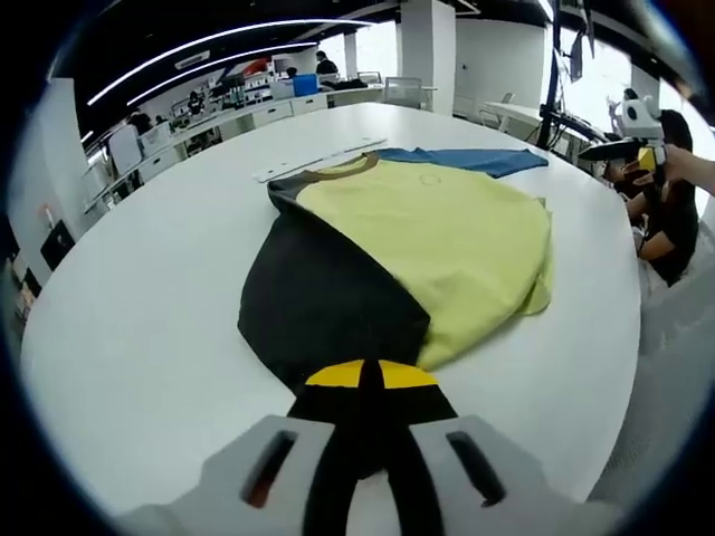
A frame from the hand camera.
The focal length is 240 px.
Prompt: For the log: distance between the point at [264, 254] and the yellow shirt near [447, 246]?
[A] 33.6 centimeters
[B] 8.7 centimeters
[C] 17.1 centimeters
[D] 66.1 centimeters
Response: [C] 17.1 centimeters

Prompt: Estimate how far from the lens the yellow shirt near [447, 246] is.
[A] 20.8 centimeters
[B] 37.8 centimeters
[C] 124.6 centimeters
[D] 68.6 centimeters
Response: [A] 20.8 centimeters

Prompt: How far off is the point at [208, 361] from whoever took this picture?
[A] 7.3 centimeters
[B] 3.8 centimeters
[C] 14.3 centimeters
Response: [C] 14.3 centimeters

Prompt: From where the camera stands, is the point at [520, 88] or the point at [359, 347] closer?
[A] the point at [520, 88]
[B] the point at [359, 347]
Response: [B] the point at [359, 347]

Prompt: If you measured straight from the point at [371, 216] to the point at [461, 121] with a ruler, what would you get?
[A] 45.1 centimeters
[B] 70.9 centimeters
[C] 28.7 centimeters
[D] 111.4 centimeters
Response: [B] 70.9 centimeters

